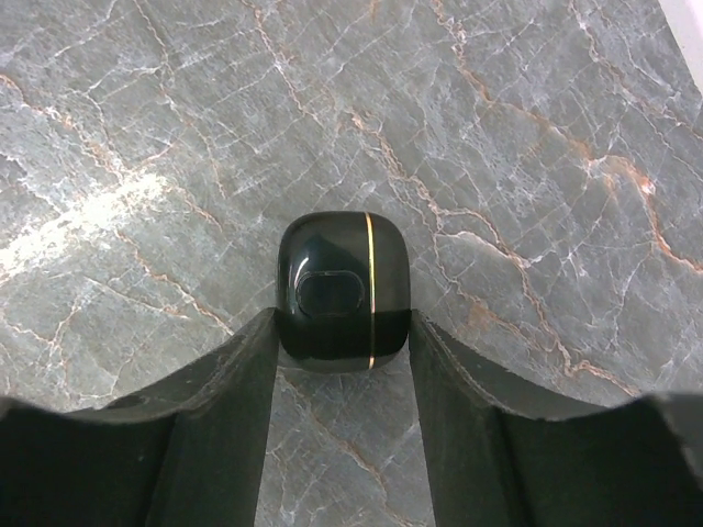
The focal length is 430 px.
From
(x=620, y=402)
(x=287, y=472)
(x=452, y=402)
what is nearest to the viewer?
(x=452, y=402)

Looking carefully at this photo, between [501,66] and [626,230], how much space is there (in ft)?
0.28

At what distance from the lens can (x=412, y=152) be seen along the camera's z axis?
0.16 metres

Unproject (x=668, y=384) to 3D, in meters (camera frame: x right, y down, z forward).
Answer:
(0.136, 0.052, 0.182)

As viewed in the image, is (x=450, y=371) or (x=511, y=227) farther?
(x=511, y=227)

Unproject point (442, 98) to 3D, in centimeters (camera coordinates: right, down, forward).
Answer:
(3.6, -6.4, 16.5)

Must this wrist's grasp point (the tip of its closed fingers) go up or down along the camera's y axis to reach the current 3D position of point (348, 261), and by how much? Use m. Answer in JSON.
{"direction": "up", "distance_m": 0.021}

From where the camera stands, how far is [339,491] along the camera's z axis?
15.8cm

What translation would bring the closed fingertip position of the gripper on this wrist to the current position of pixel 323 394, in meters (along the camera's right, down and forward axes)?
(-0.008, 0.027, 0.008)

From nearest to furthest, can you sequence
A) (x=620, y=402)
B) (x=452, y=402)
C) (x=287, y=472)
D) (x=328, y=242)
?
1. (x=452, y=402)
2. (x=328, y=242)
3. (x=287, y=472)
4. (x=620, y=402)

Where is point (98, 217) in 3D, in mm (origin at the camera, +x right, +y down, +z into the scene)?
(-85, -16, 144)

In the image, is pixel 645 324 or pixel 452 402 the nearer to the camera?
pixel 452 402

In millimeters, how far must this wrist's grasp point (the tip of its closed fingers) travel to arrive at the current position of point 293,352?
21

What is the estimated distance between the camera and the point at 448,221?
165 millimetres

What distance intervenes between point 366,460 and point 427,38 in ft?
0.53

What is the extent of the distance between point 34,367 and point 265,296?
79 millimetres

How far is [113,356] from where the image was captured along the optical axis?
0.14 m

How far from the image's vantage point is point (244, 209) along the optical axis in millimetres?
153

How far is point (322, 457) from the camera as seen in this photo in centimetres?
15.7

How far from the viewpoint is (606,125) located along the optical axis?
0.18m

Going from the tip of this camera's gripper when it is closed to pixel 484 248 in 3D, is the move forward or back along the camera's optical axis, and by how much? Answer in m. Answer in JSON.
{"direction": "forward", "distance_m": 0.019}

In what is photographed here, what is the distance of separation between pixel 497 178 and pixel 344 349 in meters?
0.09

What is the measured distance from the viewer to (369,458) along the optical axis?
160mm

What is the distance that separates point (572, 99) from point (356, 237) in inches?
4.49

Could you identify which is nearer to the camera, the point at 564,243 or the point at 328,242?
the point at 328,242

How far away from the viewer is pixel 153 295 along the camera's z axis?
147 millimetres

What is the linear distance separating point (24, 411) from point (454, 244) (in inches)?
5.82
